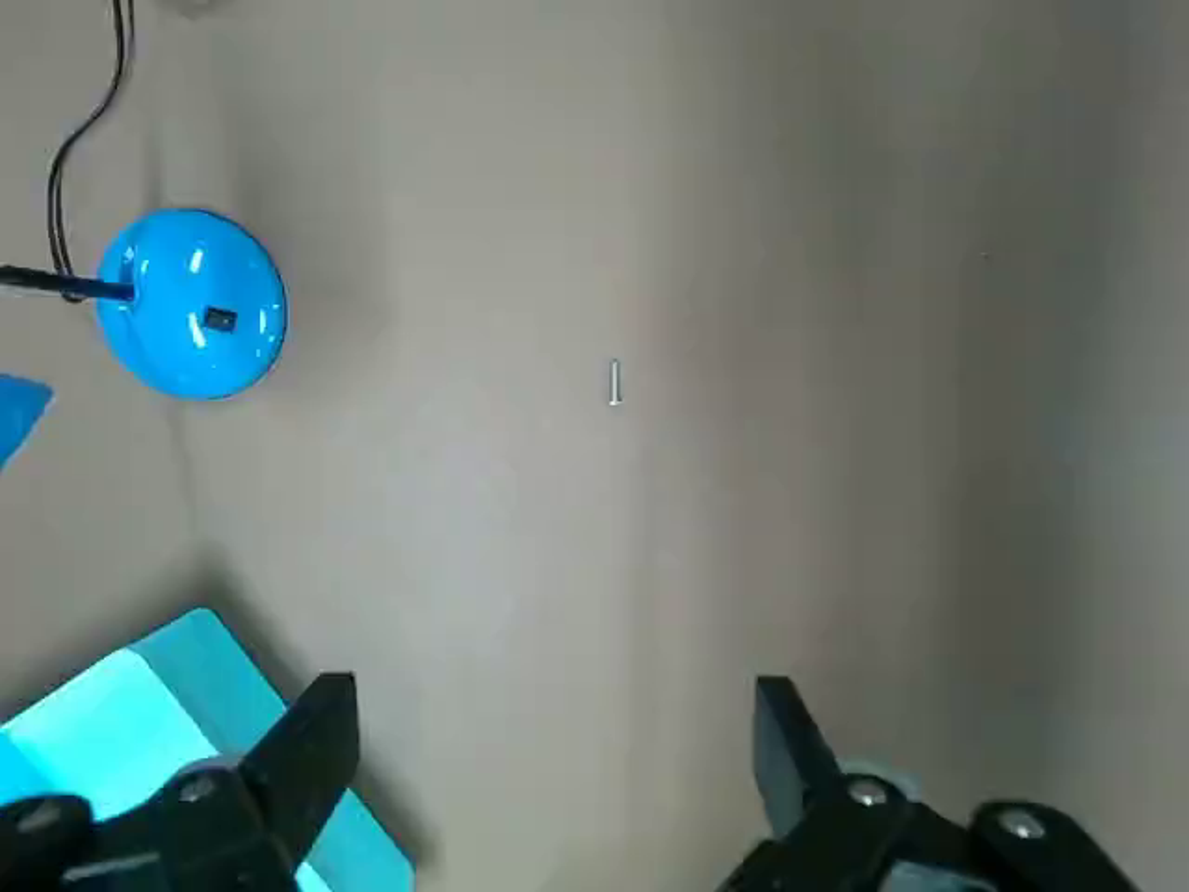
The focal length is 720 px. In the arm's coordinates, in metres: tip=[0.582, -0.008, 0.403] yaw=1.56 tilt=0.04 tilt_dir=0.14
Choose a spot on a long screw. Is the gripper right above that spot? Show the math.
Long screw: pixel (615, 381)
Where the gripper would land: (592, 432)
Gap right in the picture ≈ 0.018 m
Gap up in the picture ≈ 0.039 m
Picture right, in the arm's axes = (cos(yaw), sin(yaw)) = (cos(1.56), sin(1.56)) = (0.011, 1.000)
Picture up, in the arm's axes = (-sin(yaw), cos(yaw)) = (-1.000, 0.011)
Move = gap right × picture right + gap up × picture up = 0.018 × (0.011, 1.000) + 0.039 × (-1.000, 0.011) = (-0.039, 0.018) m
Target = tip + move = (0.582, -0.008) + (-0.039, 0.018) = (0.543, 0.010) m
Length of the move = √((-0.039)² + 0.018²) = 0.043 m
Lined up (within 0.02 m)? 0.043 ≥ 0.02, so no
